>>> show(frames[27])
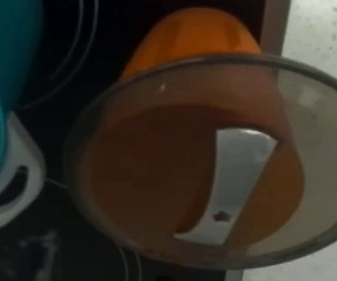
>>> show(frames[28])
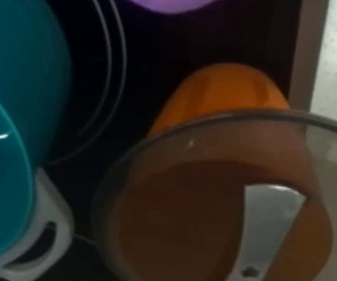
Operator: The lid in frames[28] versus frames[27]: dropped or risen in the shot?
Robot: dropped
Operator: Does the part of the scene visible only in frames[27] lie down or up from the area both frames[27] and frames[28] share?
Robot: down
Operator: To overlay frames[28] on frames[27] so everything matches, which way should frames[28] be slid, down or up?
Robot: up
